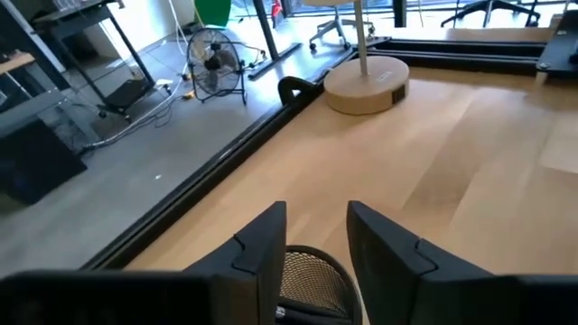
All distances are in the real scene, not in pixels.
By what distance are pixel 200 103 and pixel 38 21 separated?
145.3 centimetres

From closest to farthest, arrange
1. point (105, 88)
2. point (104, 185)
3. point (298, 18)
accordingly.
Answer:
point (104, 185)
point (105, 88)
point (298, 18)

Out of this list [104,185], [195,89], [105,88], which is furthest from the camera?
[105,88]

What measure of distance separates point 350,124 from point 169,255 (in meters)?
0.315

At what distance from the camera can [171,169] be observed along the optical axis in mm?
2268

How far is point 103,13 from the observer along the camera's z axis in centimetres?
276.9

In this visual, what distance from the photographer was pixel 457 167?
341mm

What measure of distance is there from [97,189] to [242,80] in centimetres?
157.3

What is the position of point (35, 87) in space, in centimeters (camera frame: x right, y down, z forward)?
(-221.1, -67.9, 250.4)

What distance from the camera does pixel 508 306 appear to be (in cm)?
4.0

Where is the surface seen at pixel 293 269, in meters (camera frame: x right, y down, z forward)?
(0.002, 0.071, 0.202)

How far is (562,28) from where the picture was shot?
0.462 metres

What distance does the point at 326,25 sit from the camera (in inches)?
132.86

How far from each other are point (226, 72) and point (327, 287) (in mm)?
2879

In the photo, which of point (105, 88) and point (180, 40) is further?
point (180, 40)

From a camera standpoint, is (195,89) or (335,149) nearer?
(335,149)

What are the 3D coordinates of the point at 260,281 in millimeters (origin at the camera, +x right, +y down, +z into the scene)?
(-7, 27, 68)

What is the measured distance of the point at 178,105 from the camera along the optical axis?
3167 mm

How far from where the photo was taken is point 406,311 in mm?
70

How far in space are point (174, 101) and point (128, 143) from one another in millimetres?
738

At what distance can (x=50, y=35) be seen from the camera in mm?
2567

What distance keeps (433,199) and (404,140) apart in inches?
4.26
